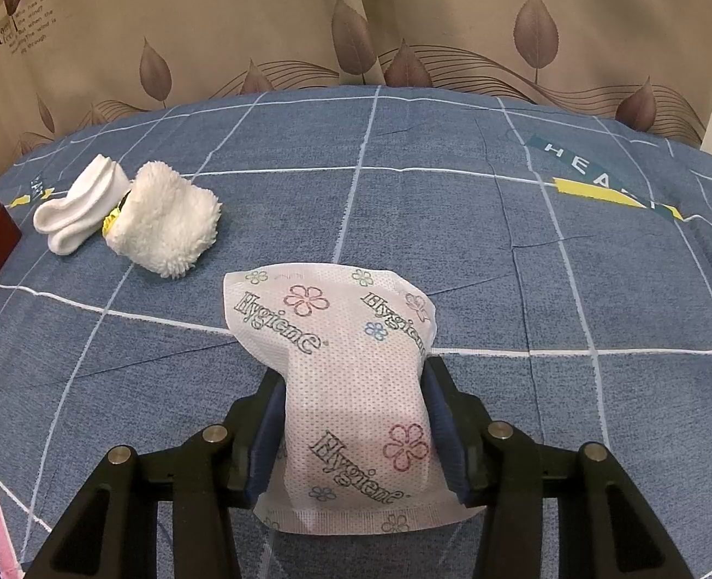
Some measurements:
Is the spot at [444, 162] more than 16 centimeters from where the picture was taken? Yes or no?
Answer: Yes
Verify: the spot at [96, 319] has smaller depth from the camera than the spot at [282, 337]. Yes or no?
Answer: No
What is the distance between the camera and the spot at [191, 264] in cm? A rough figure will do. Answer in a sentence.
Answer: It's roughly 16 centimeters from the lens.
